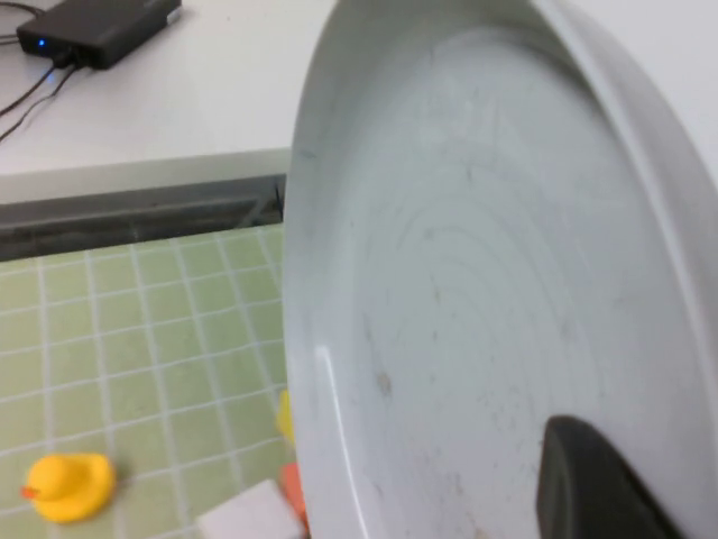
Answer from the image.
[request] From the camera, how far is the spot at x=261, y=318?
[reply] About 0.594 meters
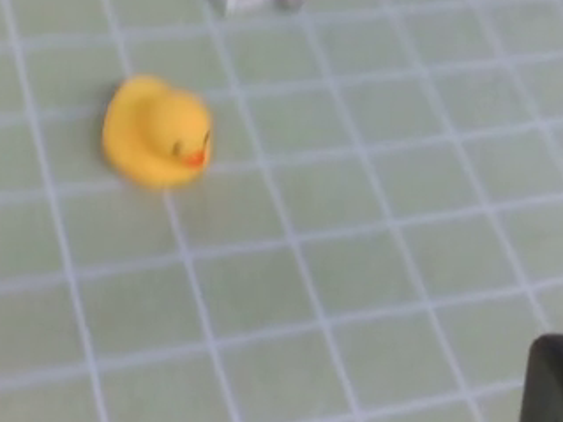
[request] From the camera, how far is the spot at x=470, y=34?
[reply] About 0.550 meters
